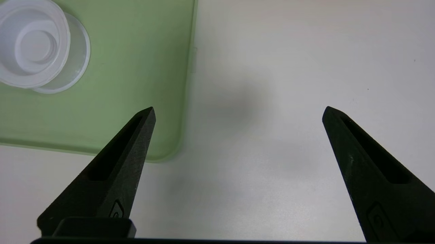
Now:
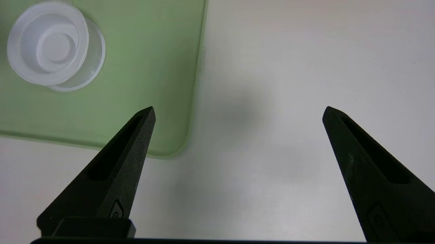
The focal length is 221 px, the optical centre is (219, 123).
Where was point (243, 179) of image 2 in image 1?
[240, 181]
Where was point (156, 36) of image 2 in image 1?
[145, 31]
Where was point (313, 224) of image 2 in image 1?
[312, 224]
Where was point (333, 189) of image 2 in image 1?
[332, 188]
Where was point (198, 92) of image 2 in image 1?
[191, 91]
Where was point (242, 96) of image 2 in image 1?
[238, 95]
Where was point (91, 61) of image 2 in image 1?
[75, 60]
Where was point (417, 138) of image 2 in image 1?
[418, 134]
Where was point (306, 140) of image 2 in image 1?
[305, 139]
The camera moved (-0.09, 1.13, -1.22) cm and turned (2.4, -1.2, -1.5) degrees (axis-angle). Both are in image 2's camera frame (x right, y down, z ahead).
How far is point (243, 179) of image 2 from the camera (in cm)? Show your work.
In image 1: (240, 181)
Lens distortion: small
Corrected for the turn = (240, 181) rotated by (-2.4, 1.2, 1.5) degrees = (243, 192)
Shift in y = 192 - 179 = 13 px
Pixels from centre = 192 - 123 = 69 px
Depth = (focal length × move down - pixels from centre × move ahead) / shift = (221 × 1.13 - 69 × (-1.22)) / 13 = (249.73 - (-84.18)) / 13 = 333.91 / 13 = 25.7 cm
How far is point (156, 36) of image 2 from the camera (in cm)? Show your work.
In image 1: (145, 31)
Lens distortion: small
Corrected for the turn = (145, 31) rotated by (-2.4, 1.2, 1.5) degrees = (154, 40)
Shift in y = 40 - 36 = 4 px, too small to triangulate
Depth by eye ≈ 29.0 cm
